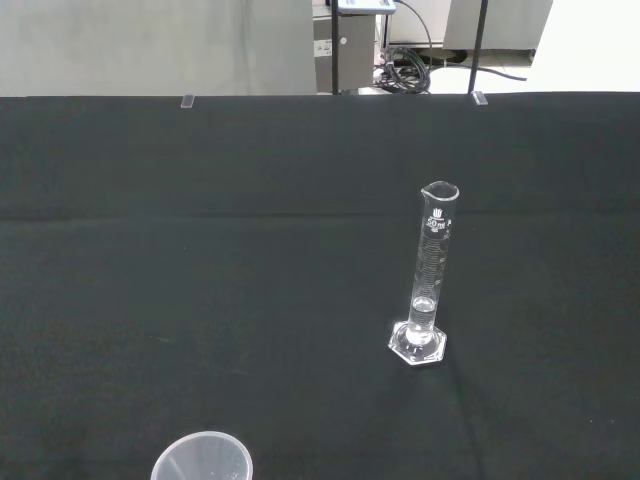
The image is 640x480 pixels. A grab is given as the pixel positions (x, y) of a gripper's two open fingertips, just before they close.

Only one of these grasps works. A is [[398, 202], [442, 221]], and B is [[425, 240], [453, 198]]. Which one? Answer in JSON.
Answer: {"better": "B", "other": "finger_hits_object"}

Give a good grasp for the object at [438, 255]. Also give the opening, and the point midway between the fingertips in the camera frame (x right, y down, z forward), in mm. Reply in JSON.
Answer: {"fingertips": [[406, 215], [465, 224]], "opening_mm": 52, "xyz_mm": [99, -19, 537]}

